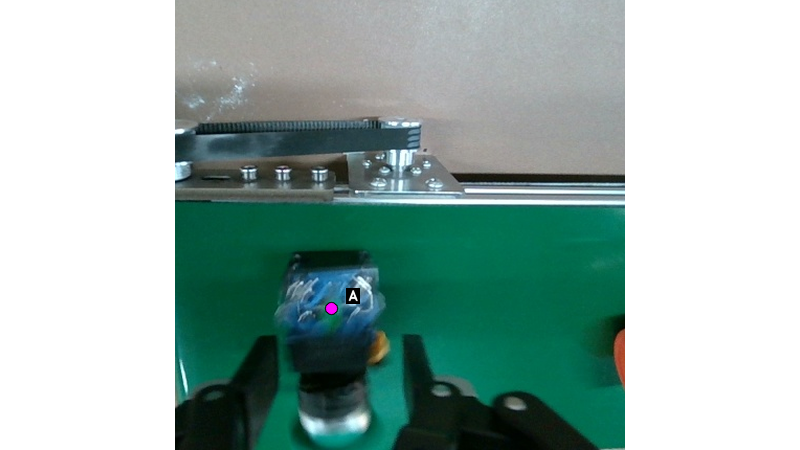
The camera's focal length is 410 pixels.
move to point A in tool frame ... 0.1in to the left / 0.8in up / 0.1in back
